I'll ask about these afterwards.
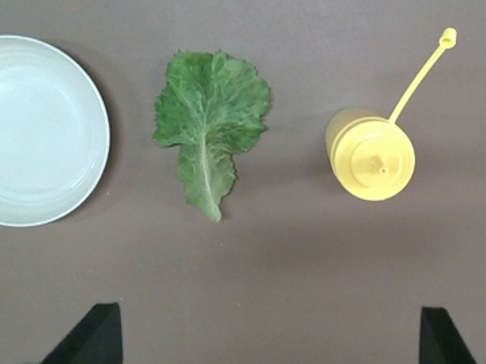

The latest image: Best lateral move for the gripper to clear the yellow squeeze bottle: left.
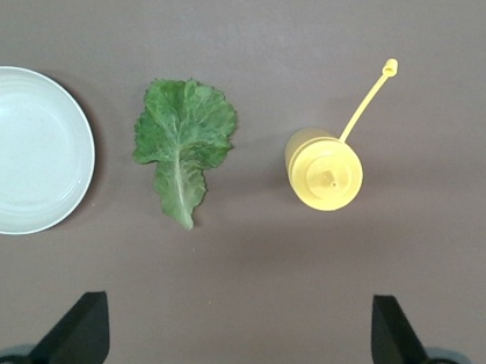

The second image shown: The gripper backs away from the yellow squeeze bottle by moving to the left.
